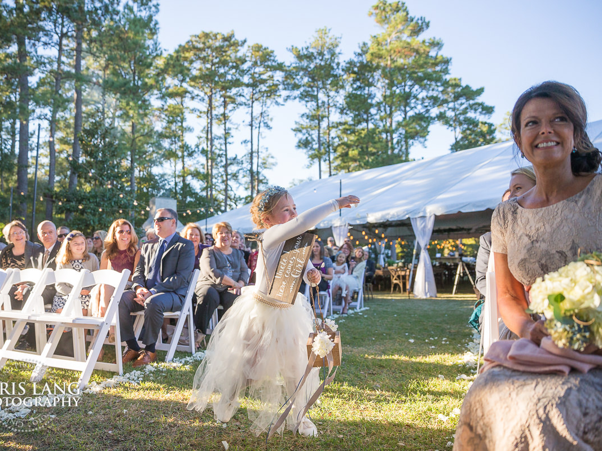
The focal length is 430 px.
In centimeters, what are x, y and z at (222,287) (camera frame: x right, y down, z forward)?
(-116, 91, 626)

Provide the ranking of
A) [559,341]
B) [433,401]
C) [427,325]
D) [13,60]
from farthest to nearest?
[13,60], [427,325], [433,401], [559,341]

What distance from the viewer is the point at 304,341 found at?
2.86m

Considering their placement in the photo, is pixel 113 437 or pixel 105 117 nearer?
pixel 113 437

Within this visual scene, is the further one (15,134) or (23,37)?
(15,134)

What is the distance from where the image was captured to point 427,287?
40.0ft

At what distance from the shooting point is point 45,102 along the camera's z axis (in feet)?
55.8

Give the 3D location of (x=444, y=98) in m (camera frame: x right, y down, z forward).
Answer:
(9.09, -8.02, 27.27)

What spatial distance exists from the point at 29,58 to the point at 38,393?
61.4ft

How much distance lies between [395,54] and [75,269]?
25.9 metres

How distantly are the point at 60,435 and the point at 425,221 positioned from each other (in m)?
10.6

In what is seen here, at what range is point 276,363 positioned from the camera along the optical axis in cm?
276

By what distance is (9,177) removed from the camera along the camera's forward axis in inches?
1184

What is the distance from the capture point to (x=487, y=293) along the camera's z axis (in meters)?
3.38

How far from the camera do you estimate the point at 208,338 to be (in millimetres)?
6335

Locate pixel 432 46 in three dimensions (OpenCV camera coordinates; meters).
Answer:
(8.21, -11.20, 26.94)

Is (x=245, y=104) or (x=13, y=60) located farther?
(x=245, y=104)

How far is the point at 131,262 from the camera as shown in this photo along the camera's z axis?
236 inches

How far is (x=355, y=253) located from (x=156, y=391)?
887cm

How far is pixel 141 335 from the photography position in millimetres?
5375

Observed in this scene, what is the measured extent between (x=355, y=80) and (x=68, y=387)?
1094 inches

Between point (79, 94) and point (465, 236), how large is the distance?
18101 mm

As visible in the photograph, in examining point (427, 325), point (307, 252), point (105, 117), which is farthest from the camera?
point (105, 117)
